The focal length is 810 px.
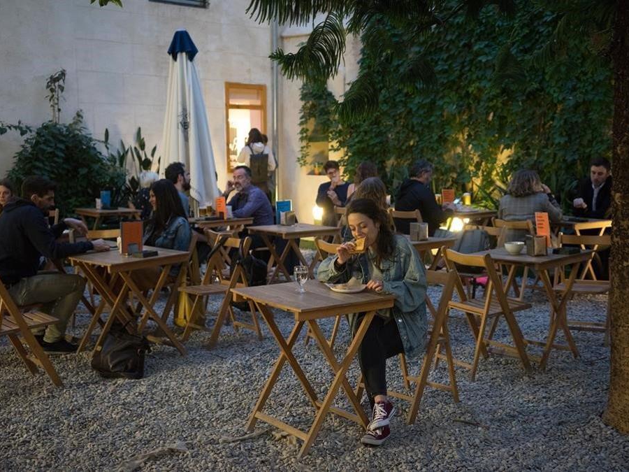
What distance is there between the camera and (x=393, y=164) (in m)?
12.4

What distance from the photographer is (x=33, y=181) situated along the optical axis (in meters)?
5.97

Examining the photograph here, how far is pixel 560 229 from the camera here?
7917mm

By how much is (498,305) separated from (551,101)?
545cm

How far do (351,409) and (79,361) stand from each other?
226cm

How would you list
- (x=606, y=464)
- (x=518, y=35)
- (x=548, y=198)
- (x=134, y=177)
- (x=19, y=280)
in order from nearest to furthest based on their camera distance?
(x=606, y=464), (x=19, y=280), (x=548, y=198), (x=518, y=35), (x=134, y=177)

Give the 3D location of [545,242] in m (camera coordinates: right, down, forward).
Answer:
(1.60, 0.04, 5.61)

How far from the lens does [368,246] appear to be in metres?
4.38

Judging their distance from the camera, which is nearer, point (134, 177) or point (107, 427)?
point (107, 427)

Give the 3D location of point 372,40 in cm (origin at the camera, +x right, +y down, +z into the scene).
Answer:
(26, -88, 367)

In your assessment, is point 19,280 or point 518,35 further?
point 518,35

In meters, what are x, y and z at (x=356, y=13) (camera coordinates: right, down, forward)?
(0.18, -0.94, 3.45)

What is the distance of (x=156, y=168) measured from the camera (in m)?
13.0

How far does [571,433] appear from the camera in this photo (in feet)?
13.6

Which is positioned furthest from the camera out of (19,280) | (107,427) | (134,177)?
(134,177)

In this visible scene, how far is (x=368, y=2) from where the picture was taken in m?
3.46

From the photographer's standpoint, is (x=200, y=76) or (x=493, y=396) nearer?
(x=493, y=396)

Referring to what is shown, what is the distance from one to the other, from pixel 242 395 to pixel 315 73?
7.80 feet

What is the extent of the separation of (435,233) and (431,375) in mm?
2250

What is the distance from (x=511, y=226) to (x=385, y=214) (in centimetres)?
300

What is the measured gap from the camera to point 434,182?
11667 mm

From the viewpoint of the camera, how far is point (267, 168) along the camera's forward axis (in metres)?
11.9

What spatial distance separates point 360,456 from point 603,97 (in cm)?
681
